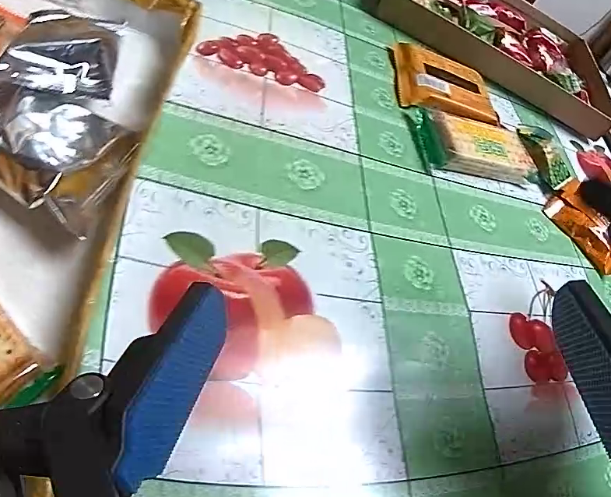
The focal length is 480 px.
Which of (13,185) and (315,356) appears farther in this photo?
(315,356)

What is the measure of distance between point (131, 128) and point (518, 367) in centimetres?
25.8

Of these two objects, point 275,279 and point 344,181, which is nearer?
point 275,279

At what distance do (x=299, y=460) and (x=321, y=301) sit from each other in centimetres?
8.1

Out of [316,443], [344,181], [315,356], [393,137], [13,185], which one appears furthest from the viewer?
[393,137]

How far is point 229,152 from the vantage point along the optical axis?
266 mm

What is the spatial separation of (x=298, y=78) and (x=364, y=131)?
61mm

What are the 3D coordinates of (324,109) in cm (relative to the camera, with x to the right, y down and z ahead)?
(1.2, -9.4, 31.7)

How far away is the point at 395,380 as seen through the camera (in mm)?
231

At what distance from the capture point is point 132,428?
7.8cm

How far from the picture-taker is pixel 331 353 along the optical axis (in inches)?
8.91

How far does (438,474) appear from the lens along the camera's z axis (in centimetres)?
21.0

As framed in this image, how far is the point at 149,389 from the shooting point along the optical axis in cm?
8.7

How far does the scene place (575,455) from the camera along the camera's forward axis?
24.0 cm

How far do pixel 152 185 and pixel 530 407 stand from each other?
0.242m

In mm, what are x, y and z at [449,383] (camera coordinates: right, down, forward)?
(73, 74, 241)

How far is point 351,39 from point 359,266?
222mm

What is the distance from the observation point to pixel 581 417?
0.847ft

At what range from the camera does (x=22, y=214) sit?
0.637 feet

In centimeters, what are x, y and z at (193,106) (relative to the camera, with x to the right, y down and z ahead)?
(-6.9, -8.1, 27.2)

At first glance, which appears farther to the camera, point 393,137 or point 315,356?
point 393,137

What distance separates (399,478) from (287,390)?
6.6 centimetres

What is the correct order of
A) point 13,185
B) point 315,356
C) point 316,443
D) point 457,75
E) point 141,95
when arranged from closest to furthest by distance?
1. point 13,185
2. point 316,443
3. point 315,356
4. point 141,95
5. point 457,75
